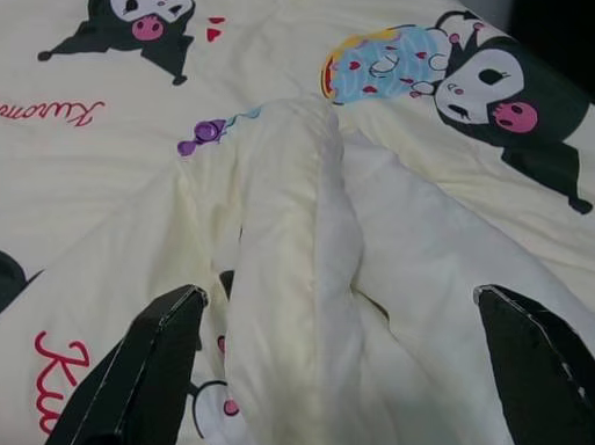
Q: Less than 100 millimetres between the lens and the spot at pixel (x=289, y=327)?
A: No
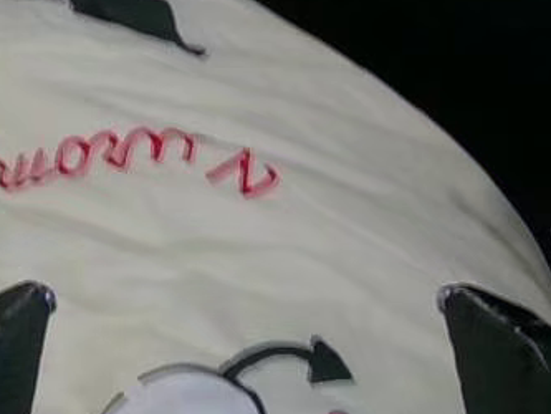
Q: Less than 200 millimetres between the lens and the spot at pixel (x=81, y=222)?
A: No
